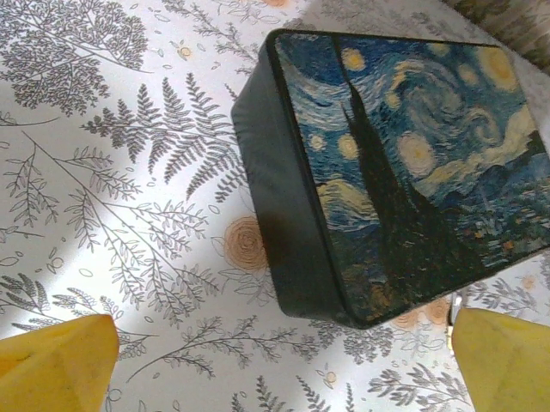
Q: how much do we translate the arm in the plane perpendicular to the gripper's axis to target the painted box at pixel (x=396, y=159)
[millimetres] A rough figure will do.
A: right: 72 millimeters, then up: 7 millimeters
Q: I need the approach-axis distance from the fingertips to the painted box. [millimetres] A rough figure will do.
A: 132 millimeters
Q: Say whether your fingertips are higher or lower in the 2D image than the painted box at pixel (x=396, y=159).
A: lower
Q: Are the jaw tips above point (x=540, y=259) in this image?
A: no
